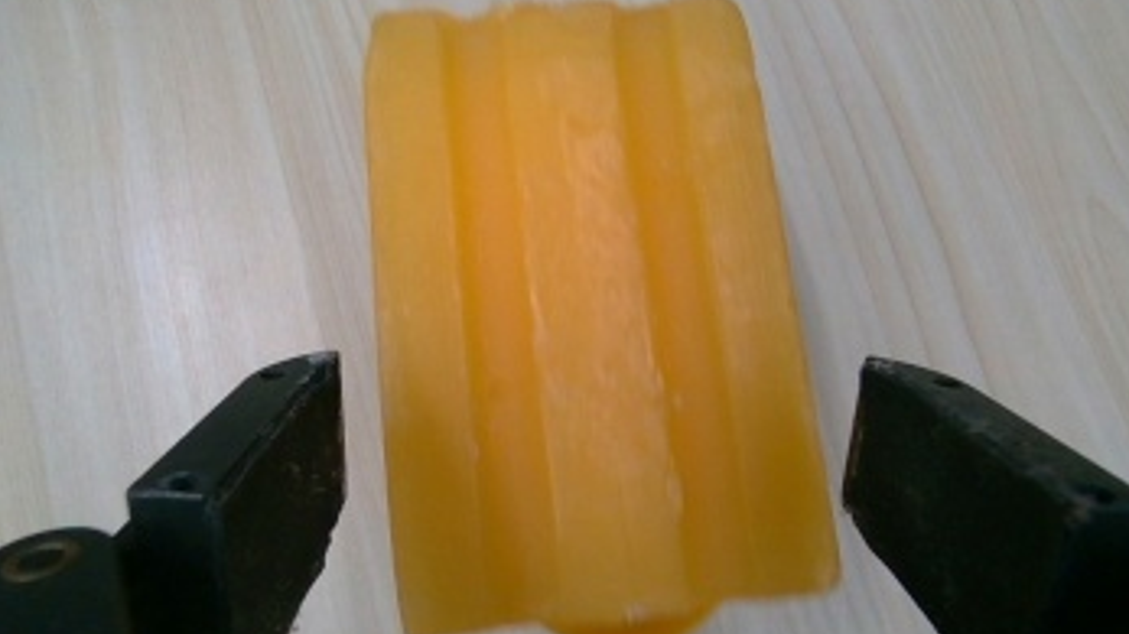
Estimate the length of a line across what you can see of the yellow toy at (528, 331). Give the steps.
Real size ≈ 6.9 cm
Edges: (380, 341), (799, 313)
Size in the image = sqrt((799 - 380)^2 + (341 - 313)^2) = 420 px
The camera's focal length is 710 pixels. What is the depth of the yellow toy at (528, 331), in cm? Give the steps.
Distance from the camera = focal length * real size / size in the image = 710 * 6.9 / 420 = 11.7 cm
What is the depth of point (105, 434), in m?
0.19
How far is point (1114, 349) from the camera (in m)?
0.21
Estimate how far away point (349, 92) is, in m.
0.21
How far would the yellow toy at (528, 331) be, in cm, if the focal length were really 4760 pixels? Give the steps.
Distance from the camera = focal length * real size / size in the image = 4760 * 6.9 / 420 = 78.2 cm
